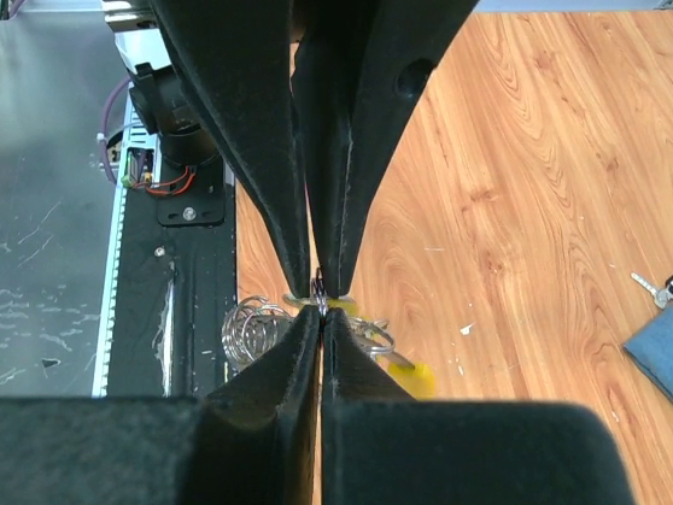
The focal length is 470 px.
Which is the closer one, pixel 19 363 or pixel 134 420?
pixel 134 420

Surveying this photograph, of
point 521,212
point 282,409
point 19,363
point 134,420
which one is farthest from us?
point 521,212

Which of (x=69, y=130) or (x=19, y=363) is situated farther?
(x=69, y=130)

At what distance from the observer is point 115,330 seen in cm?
45.0

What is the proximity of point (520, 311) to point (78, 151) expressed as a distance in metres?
0.524

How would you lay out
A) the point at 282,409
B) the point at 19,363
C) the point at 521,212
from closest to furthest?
the point at 282,409
the point at 19,363
the point at 521,212

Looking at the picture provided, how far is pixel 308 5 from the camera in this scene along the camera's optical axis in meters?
0.107

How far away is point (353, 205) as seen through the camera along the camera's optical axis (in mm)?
121

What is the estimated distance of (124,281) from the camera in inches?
18.57

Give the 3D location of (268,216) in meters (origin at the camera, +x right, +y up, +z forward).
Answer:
(-0.017, 0.009, 0.116)

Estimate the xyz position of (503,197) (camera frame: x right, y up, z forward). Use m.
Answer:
(0.197, 0.065, 0.551)

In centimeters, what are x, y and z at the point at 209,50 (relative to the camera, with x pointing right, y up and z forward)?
(-2.0, 3.2, 7.5)

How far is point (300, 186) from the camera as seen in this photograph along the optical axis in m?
0.113

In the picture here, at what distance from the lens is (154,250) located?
1.606 feet

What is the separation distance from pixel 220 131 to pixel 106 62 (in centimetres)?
62.4

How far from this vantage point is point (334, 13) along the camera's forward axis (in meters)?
0.099

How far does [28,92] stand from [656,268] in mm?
772

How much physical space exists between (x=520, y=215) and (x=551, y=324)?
13.3cm

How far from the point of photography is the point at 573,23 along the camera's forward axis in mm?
704

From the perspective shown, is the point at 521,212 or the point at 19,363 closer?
the point at 19,363

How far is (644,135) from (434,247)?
347 mm

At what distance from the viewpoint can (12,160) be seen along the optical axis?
0.532 metres

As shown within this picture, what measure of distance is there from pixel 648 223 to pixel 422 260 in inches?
11.10
